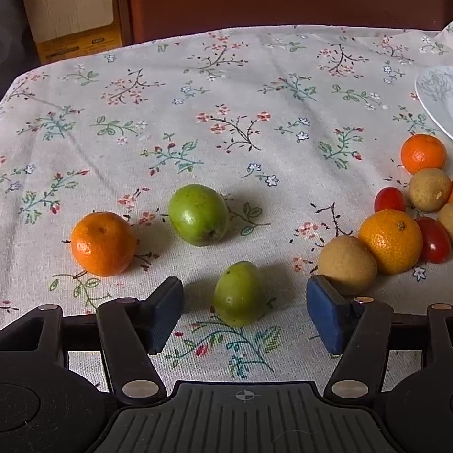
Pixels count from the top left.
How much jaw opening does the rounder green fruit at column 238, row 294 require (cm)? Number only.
2.3
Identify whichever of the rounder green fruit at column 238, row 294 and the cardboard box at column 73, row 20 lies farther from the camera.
cardboard box
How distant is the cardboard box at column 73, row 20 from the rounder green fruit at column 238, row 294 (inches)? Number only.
17.6
